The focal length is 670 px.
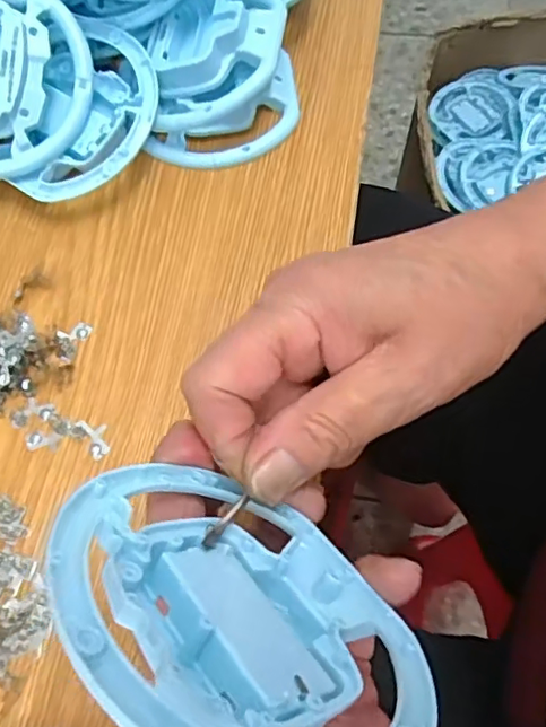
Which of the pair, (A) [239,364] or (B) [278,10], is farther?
(B) [278,10]

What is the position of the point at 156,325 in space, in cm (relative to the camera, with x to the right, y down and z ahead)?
(-5.6, -1.8, 31.5)

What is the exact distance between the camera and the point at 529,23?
86.5cm

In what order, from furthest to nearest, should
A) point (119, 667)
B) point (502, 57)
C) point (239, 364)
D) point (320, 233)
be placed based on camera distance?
point (502, 57) > point (320, 233) > point (239, 364) > point (119, 667)

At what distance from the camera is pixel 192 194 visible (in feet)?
1.152

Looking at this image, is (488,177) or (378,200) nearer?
(378,200)

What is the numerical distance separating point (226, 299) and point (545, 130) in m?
0.642

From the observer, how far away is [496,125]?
34.04 inches

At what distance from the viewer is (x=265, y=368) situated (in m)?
0.209

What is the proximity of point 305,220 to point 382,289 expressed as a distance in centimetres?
14.5

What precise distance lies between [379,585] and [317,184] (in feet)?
0.719

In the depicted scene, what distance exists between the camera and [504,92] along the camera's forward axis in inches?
35.20

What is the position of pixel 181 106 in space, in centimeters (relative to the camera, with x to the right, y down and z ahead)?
(-5.0, -14.0, 35.7)

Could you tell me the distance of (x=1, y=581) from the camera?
0.264 m

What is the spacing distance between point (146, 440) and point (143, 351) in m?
0.044

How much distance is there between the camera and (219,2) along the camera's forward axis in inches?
13.92

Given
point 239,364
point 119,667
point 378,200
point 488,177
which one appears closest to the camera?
point 119,667

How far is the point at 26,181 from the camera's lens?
1.111 ft

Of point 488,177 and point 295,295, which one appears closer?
point 295,295

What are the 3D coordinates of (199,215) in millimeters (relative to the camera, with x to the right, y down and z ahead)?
(-39, -78, 344)

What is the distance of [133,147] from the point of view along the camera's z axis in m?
0.337

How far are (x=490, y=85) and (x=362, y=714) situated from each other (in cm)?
88.0

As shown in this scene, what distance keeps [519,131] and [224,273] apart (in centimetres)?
65.8
